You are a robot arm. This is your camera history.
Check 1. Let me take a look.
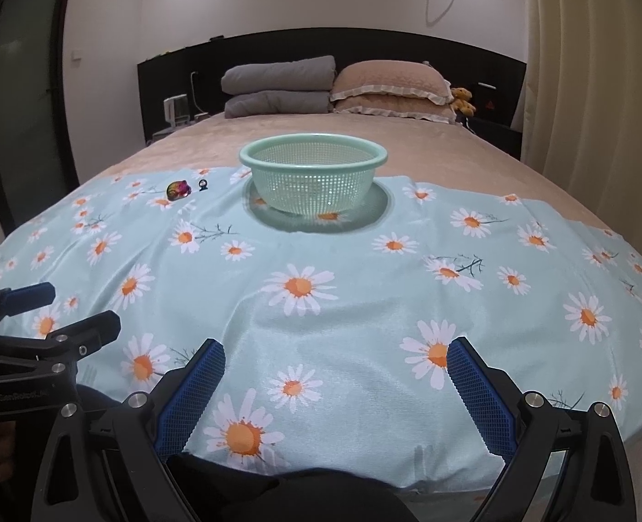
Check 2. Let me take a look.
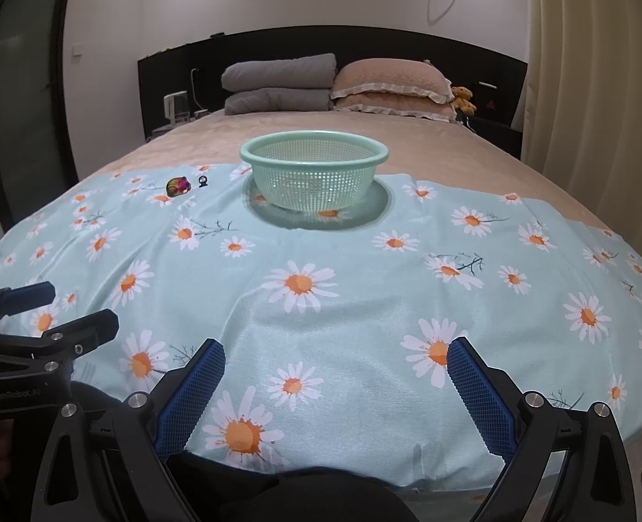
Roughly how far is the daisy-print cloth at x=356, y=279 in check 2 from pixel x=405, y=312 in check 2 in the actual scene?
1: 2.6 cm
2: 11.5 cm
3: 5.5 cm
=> 3
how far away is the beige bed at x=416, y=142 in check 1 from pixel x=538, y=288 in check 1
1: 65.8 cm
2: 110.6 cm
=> 1
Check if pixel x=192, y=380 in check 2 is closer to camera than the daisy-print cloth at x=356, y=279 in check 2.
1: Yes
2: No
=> 1
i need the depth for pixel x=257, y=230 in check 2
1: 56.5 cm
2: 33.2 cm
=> 2
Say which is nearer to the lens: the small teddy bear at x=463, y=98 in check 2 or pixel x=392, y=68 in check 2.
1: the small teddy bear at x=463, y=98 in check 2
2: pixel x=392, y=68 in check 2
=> 2
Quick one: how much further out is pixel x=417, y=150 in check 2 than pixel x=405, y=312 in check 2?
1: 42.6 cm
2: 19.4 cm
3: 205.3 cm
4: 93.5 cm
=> 1
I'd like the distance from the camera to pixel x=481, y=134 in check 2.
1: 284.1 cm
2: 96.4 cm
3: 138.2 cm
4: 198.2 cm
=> 3
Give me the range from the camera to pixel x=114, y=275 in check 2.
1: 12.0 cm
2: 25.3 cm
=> 2
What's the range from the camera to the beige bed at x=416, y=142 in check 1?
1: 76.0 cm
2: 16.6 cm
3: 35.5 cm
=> 1
